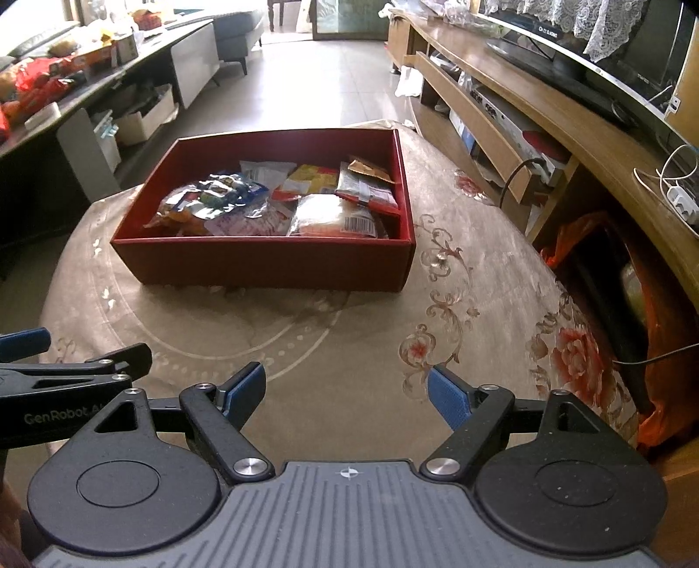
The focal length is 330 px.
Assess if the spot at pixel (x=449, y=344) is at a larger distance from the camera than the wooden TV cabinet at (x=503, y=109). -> No
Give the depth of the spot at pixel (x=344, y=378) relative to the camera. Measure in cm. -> 25.9 cm
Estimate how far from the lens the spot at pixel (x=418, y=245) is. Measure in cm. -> 33.3 cm
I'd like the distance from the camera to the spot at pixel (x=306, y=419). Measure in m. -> 0.240 m
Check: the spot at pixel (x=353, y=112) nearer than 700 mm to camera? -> No
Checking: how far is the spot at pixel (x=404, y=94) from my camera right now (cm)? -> 95.5 cm
